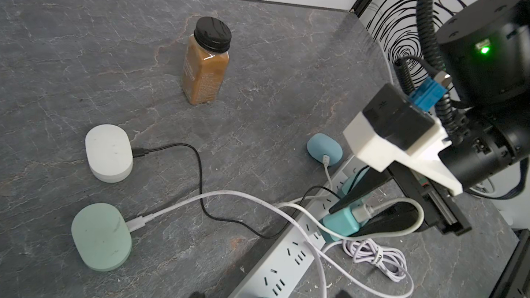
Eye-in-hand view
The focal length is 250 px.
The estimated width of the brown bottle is 2.1 inches.
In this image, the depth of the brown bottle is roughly 11.8 inches.
